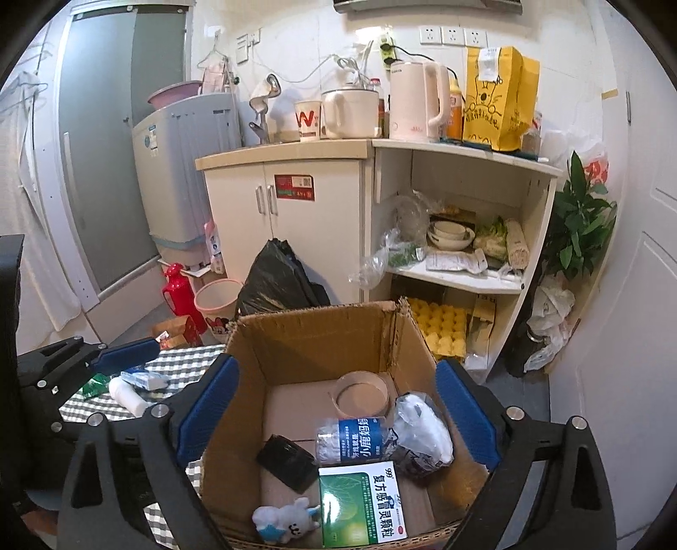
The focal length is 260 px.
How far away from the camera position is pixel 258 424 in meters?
0.32

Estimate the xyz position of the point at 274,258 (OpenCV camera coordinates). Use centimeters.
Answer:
(-20.1, -8.1, 80.2)

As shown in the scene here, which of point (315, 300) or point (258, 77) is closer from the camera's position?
point (315, 300)

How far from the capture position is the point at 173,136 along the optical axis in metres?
0.78

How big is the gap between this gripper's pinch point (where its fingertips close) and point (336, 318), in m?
0.20

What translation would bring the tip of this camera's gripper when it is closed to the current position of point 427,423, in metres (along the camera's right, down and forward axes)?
(0.080, 0.091, 0.077)

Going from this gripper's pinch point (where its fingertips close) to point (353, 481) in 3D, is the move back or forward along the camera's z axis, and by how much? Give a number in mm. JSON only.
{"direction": "forward", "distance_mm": 72}

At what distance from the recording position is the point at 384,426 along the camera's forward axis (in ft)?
0.91

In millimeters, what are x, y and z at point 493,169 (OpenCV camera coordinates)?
(561, -418, 762)

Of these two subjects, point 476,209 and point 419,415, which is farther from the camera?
point 476,209

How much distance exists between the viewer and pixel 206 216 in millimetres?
1051

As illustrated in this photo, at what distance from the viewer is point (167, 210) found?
0.97 metres

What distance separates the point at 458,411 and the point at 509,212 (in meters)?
0.98

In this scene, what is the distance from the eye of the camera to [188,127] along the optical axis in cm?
83.0

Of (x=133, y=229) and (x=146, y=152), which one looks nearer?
(x=146, y=152)

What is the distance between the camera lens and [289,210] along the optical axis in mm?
790

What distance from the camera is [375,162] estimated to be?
61.5 cm

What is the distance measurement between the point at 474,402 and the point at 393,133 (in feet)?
2.36

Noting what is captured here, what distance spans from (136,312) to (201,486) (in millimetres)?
1540

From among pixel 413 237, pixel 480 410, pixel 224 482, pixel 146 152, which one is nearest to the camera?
pixel 480 410

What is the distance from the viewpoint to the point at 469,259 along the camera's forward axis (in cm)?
72.9

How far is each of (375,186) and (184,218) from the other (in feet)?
2.72

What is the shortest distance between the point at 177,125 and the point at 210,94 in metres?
0.23

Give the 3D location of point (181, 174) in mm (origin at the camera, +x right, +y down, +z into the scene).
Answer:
(-658, -459, 886)

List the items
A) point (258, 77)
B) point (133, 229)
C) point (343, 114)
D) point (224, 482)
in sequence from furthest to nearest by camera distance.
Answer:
point (133, 229), point (258, 77), point (343, 114), point (224, 482)

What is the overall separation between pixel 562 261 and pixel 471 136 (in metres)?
0.44

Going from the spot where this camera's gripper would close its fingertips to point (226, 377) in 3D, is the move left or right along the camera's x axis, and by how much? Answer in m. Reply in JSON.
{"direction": "left", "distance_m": 0.047}
